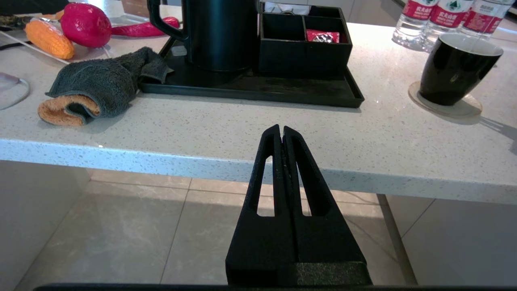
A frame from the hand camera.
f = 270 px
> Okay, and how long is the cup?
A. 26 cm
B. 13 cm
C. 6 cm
B
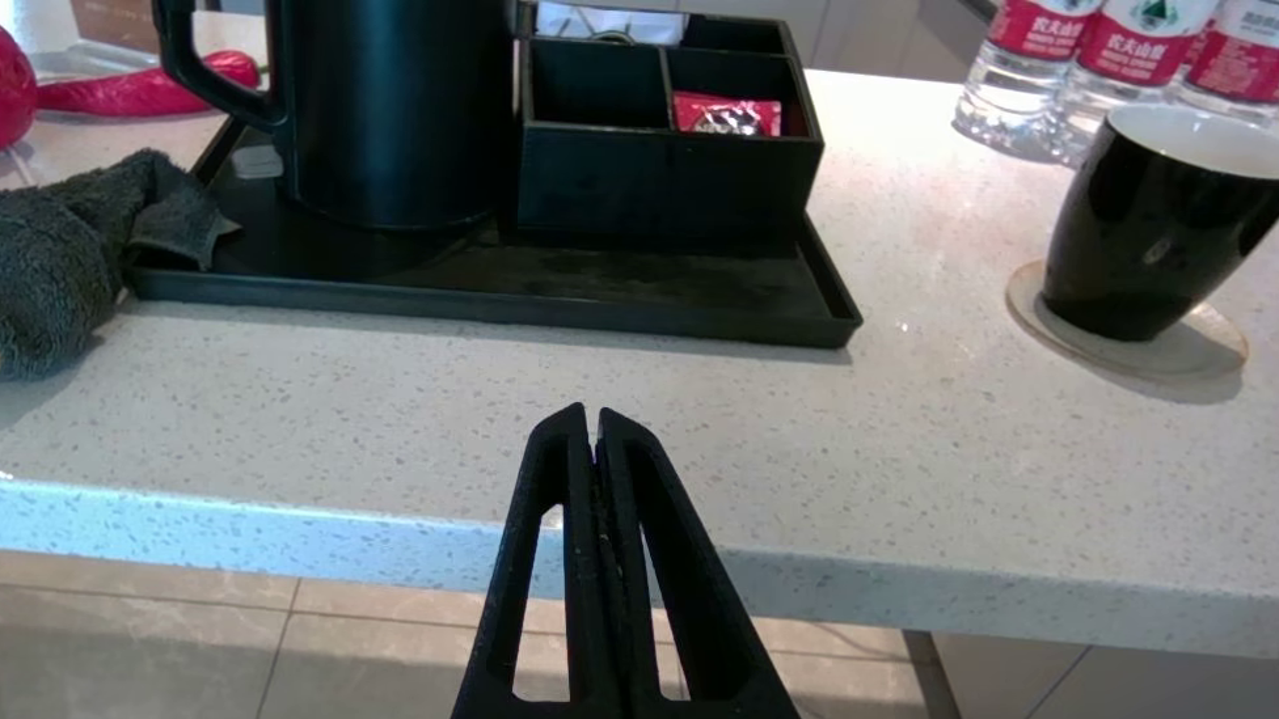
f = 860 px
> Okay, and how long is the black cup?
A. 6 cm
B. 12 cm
B
